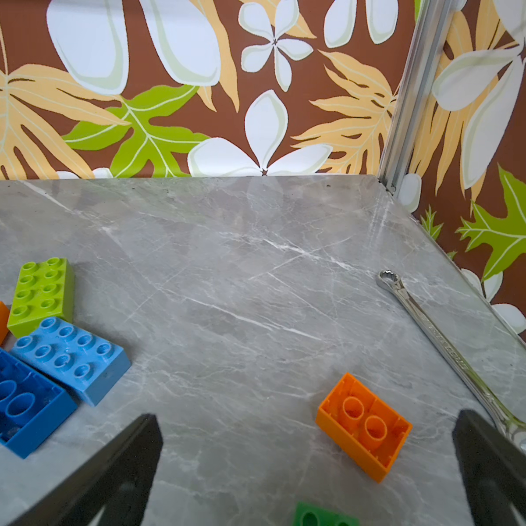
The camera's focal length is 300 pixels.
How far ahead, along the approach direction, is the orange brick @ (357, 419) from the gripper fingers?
5.7 centimetres.

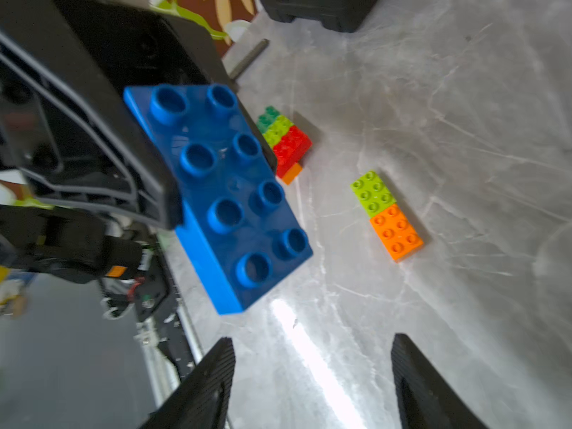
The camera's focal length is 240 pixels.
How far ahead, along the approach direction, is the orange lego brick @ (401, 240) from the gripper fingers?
14.1 centimetres.

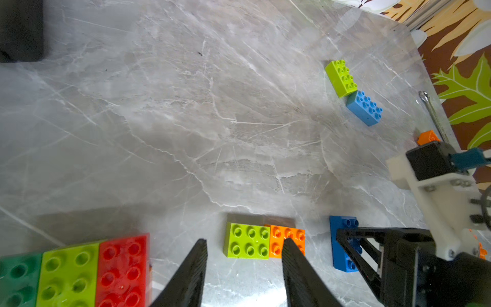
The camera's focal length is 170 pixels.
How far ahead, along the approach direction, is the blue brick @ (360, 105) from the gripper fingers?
25.6 centimetres.

